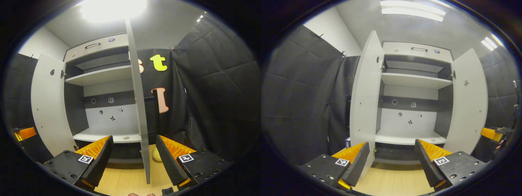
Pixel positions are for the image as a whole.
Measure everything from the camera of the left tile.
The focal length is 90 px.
Q1. What distance is the surface at x=191, y=114 from the camera at?
A: 49.1cm
B: 126.7cm
C: 78.8cm
A1. C

Q2. The surface at x=93, y=113 is it farther from camera than the surface at x=181, y=53?
A: Yes
B: No
A2. B

Q3. Can you tell how far the surface at x=181, y=47 is from the camera?
A: 123.9cm
B: 74.1cm
C: 44.4cm
D: 26.5cm
A3. B

Q4. Camera-to-surface at x=150, y=87 range?
A: 247.1cm
B: 401.4cm
C: 152.1cm
D: 93.6cm
A4. D

